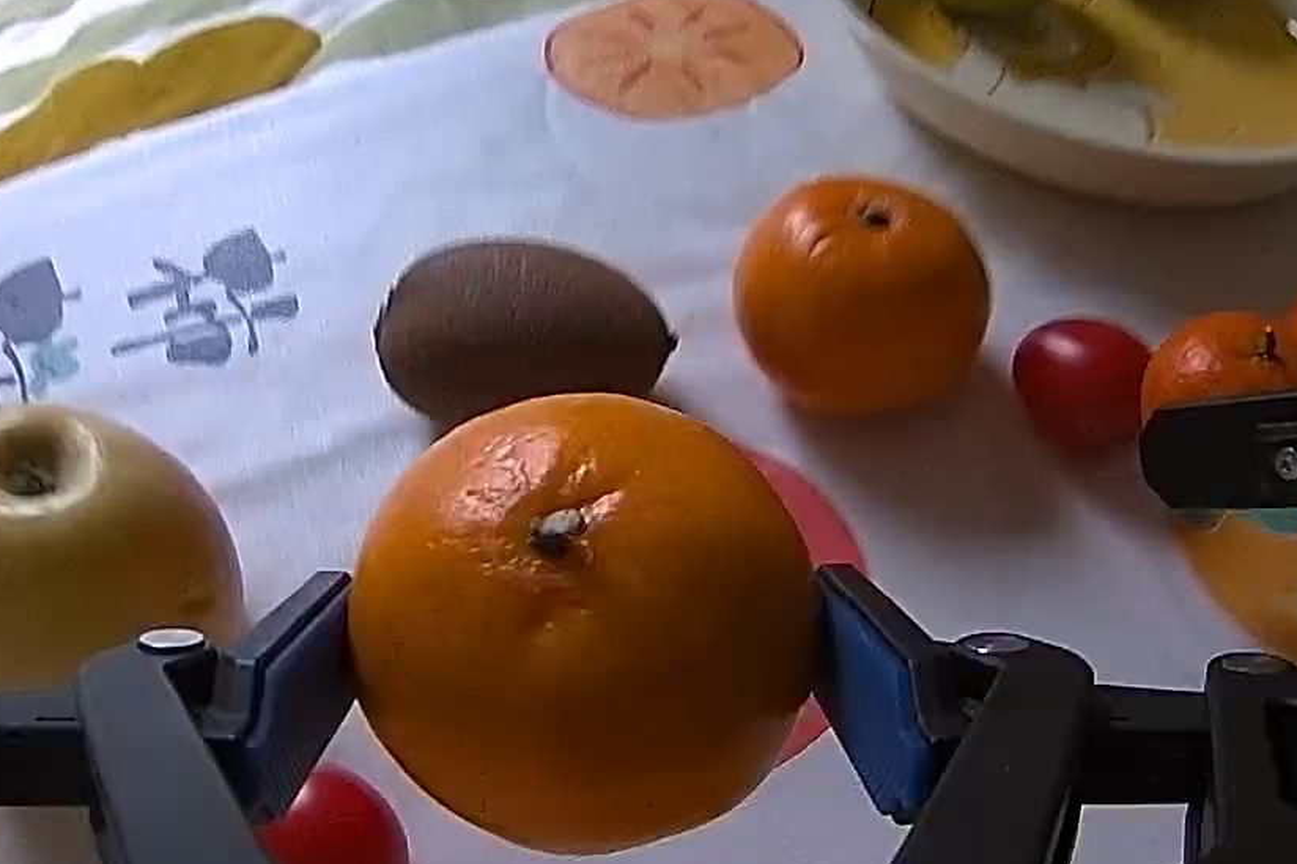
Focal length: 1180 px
Lowering the maximum range of a depth filter until one of the large orange at 584,597 or the brown kiwi is dropped, which goes first?
The brown kiwi

If the screen darkens row by row starting at the bottom, which of the large orange at 584,597 or the brown kiwi goes dark first?
The large orange

Using screen coordinates where y increases downward, is the dy needed to move a cursor from the large orange at 584,597 to the brown kiwi positive or negative?
Negative

